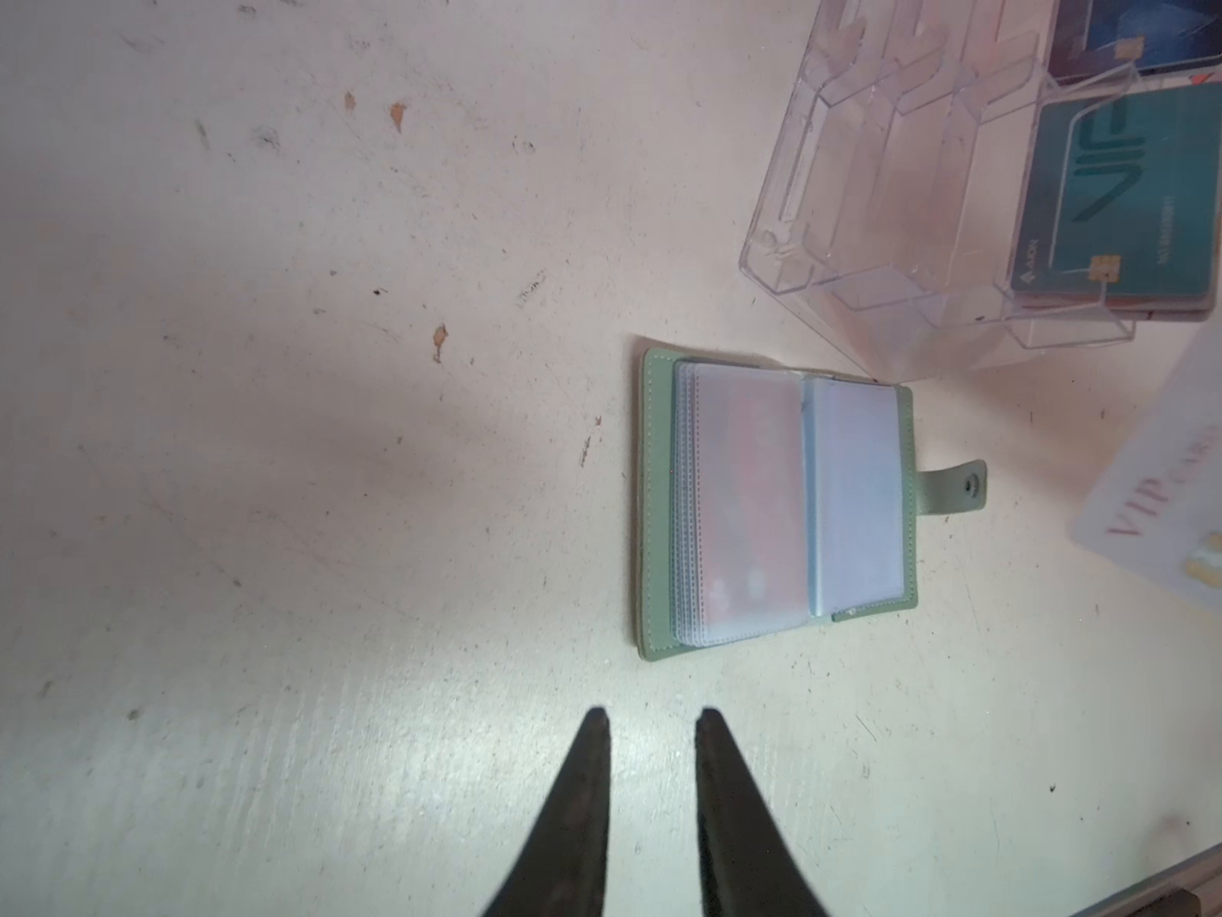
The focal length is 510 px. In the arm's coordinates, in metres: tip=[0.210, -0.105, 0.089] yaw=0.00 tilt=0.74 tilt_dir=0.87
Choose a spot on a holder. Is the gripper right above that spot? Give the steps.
Holder: at (658, 507)
Going straight down, the gripper lands at: (517, 641)
Gap right in the image ≈ 0.048 m
Gap up in the image ≈ 0.039 m
Image right, in the arm's axes = (cos(yaw), sin(yaw)) = (cos(0.00), sin(0.00)) = (1.000, 0.000)
Image up, in the arm's axes = (-sin(yaw), cos(yaw)) = (0.000, 1.000)
Move = gap right × image right + gap up × image up = 0.048 × (1.000, 0.000) + 0.039 × (0.000, 1.000) = (0.048, 0.039) m
New position = tip + move = (0.210, -0.105) + (0.048, 0.039) = (0.258, -0.066) m
Length of the move = √(0.048² + 0.039²) = 0.062 m
Lined up (within 0.02 m)? 0.062 ≥ 0.02, so no
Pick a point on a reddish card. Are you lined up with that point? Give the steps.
Reddish card: at (748, 492)
Going straight down, the gripper lands at: (517, 641)
Gap right in the image ≈ 0.085 m
Gap up in the image ≈ 0.044 m
Image right, in the arm's axes = (cos(yaw), sin(yaw)) = (cos(0.00), sin(0.00)) = (1.000, 0.000)
Image up, in the arm's axes = (-sin(yaw), cos(yaw)) = (0.000, 1.000)
Move = gap right × image right + gap up × image up = 0.085 × (1.000, 0.000) + 0.044 × (0.000, 1.000) = (0.085, 0.044) m
New position = tip + move = (0.210, -0.105) + (0.085, 0.044) = (0.295, -0.061) m
Length of the move = √(0.085² + 0.044²) = 0.096 m
Lined up (within 0.02 m)? 0.096 ≥ 0.02, so no
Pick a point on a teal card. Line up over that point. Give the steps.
Teal card: at (1122, 199)
Going straight down, the gripper lands at: (517, 641)
Gap right in the image ≈ 0.197 m
Gap up in the image ≈ 0.145 m
Image right, in the arm's axes = (cos(yaw), sin(yaw)) = (cos(0.00), sin(0.00)) = (1.000, 0.000)
Image up, in the arm's axes = (-sin(yaw), cos(yaw)) = (0.000, 1.000)
Move = gap right × image right + gap up × image up = 0.197 × (1.000, 0.000) + 0.145 × (0.000, 1.000) = (0.197, 0.145) m
New position = tip + move = (0.210, -0.105) + (0.197, 0.145) = (0.407, 0.040) m
Length of the move = √(0.197² + 0.145²) = 0.245 m
Already lined up (within 0.02 m)? 0.245 ≥ 0.02, so no
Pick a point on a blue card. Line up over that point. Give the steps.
Blue card: at (1138, 32)
Going straight down, the gripper lands at: (517, 641)
Gap right in the image ≈ 0.224 m
Gap up in the image ≈ 0.219 m
Image right, in the arm's axes = (cos(yaw), sin(yaw)) = (cos(0.00), sin(0.00)) = (1.000, 0.000)
Image up, in the arm's axes = (-sin(yaw), cos(yaw)) = (0.000, 1.000)
Move = gap right × image right + gap up × image up = 0.224 × (1.000, 0.000) + 0.219 × (0.000, 1.000) = (0.224, 0.219) m
New position = tip + move = (0.210, -0.105) + (0.224, 0.219) = (0.434, 0.114) m
Length of the move = √(0.224² + 0.219²) = 0.313 m
Already lined up (within 0.02 m)? 0.313 ≥ 0.02, so no
